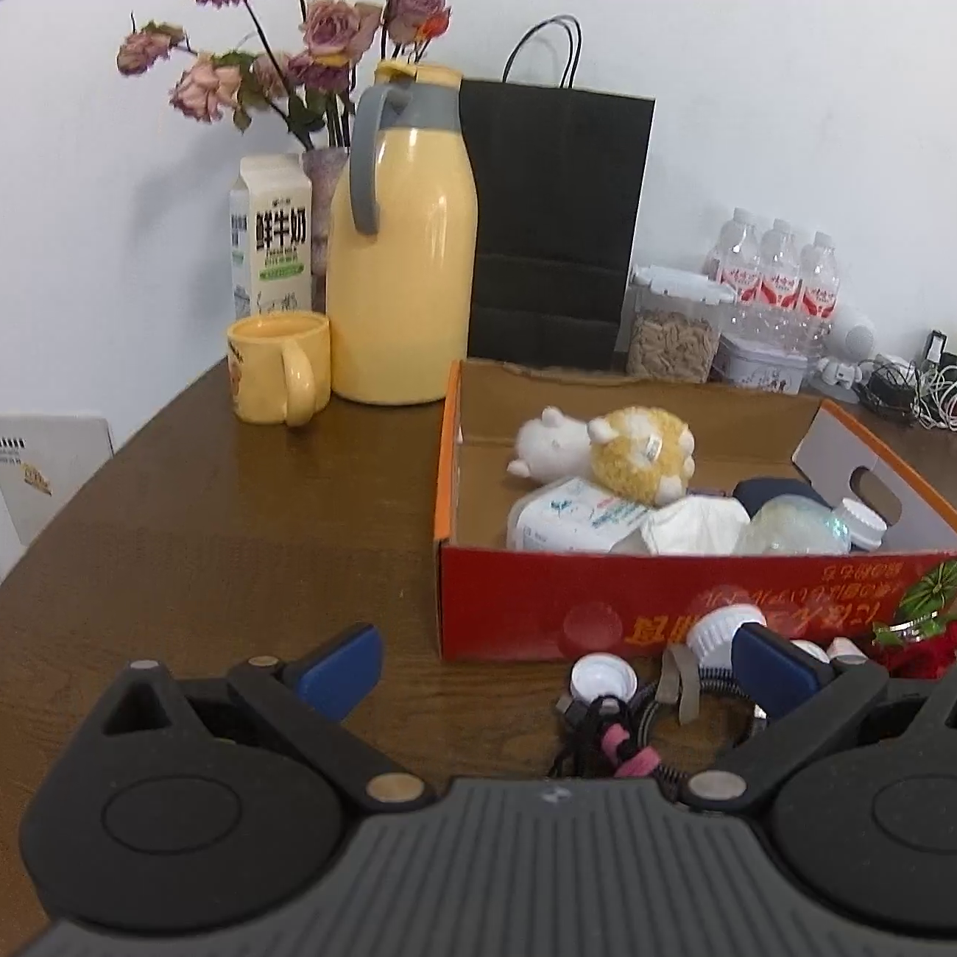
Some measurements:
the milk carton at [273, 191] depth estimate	43.6 centimetres
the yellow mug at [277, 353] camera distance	39.4 centimetres
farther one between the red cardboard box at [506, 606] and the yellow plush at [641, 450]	the yellow plush
